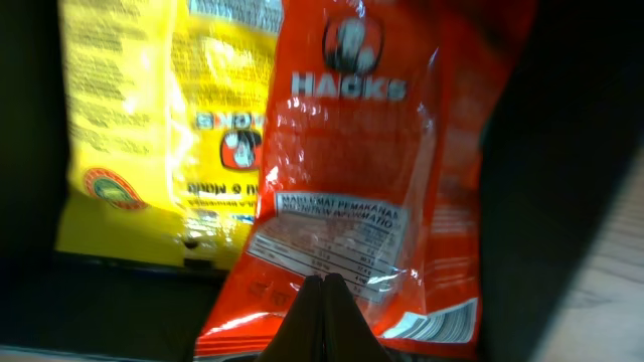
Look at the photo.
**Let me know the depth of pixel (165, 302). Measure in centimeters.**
13.1

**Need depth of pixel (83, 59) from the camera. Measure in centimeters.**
11.2

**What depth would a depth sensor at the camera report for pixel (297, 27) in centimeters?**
10.3

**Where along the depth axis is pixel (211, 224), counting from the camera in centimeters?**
13.5

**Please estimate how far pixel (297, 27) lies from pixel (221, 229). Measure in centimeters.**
8.4

